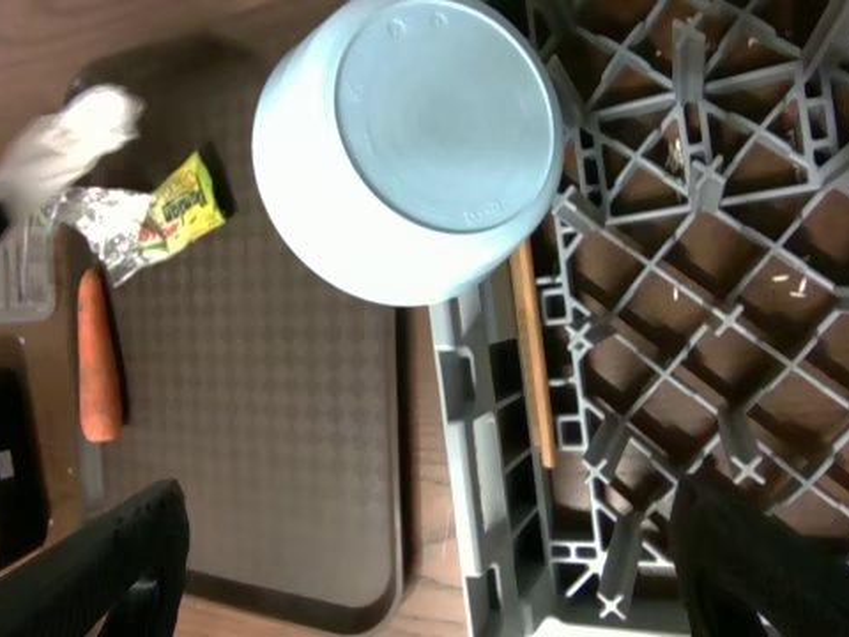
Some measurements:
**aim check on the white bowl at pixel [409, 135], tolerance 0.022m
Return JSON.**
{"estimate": false}

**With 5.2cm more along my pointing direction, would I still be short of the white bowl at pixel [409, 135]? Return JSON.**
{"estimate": true}

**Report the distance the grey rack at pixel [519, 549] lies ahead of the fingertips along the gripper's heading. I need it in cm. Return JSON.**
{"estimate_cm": 14}

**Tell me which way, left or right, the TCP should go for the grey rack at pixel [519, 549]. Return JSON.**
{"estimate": "right"}

